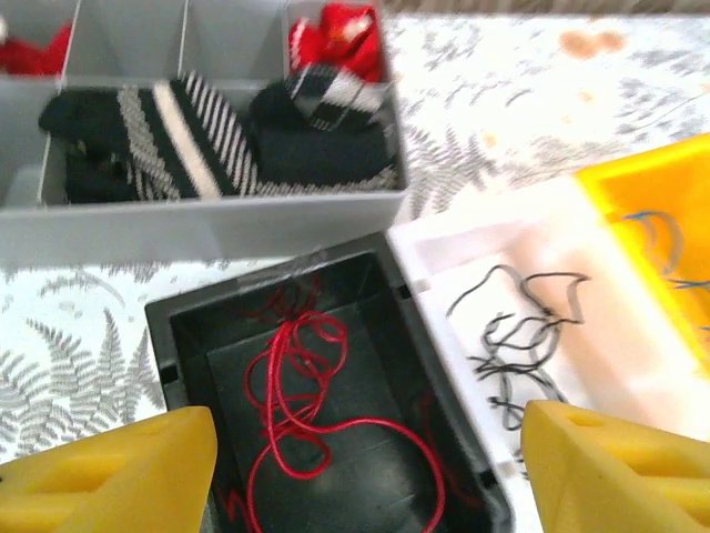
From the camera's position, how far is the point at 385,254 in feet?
0.71

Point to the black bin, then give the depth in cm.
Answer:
[255,278], 20.4 cm

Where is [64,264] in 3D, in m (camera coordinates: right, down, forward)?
(-0.184, -0.002, 0.268)

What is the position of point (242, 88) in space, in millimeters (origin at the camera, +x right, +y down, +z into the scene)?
(-66, -102, 245)

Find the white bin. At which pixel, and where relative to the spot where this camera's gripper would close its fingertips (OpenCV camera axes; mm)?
(444, 239), offset (45, -50, 143)

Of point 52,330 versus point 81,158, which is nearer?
point 81,158

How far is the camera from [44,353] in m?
0.25

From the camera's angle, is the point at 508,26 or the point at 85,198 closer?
the point at 85,198

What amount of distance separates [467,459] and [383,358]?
8.8 centimetres

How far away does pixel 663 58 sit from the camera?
43.0 centimetres

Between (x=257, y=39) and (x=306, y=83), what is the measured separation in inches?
3.22

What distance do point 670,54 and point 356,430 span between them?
1.569 ft

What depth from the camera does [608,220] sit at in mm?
241

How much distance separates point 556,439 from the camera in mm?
78

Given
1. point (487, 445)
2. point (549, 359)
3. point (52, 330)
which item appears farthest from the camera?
point (549, 359)

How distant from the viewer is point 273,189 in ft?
0.76

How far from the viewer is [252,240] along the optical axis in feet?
0.86

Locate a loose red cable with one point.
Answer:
(274, 383)

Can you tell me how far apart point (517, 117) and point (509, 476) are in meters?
0.30

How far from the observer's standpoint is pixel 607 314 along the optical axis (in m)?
0.25
